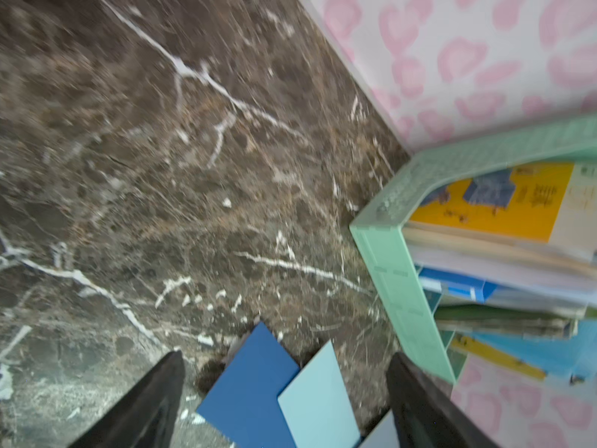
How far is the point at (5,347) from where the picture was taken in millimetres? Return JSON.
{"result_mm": 188}

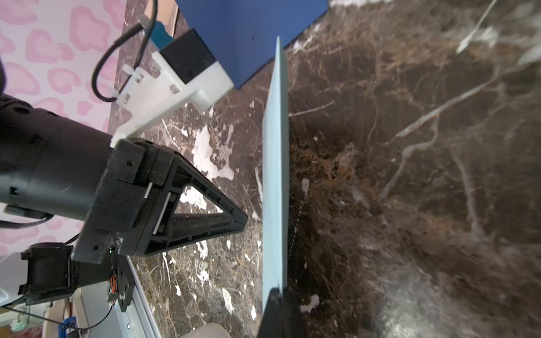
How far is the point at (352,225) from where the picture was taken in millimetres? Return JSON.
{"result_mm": 140}

